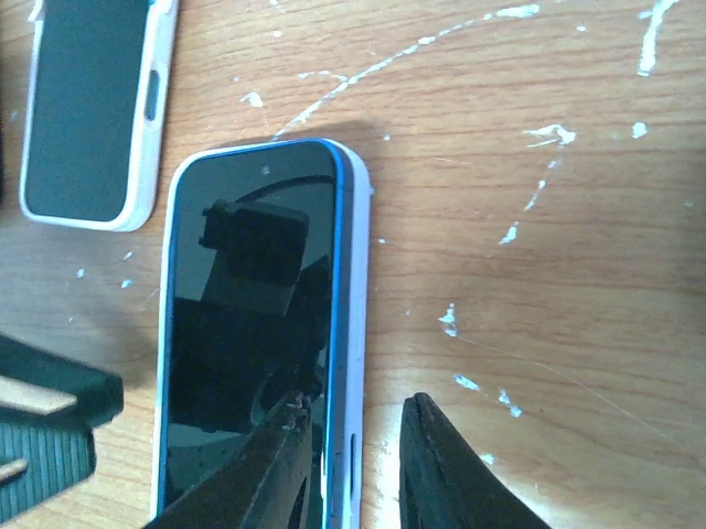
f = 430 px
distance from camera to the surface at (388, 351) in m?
0.131
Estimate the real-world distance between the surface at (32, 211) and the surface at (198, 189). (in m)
0.099
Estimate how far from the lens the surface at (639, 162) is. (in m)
0.107
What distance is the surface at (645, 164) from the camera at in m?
0.107
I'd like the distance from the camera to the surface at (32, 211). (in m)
0.189
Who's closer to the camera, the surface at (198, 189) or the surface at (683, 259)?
surface at (683, 259)
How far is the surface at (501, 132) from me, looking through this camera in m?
0.121
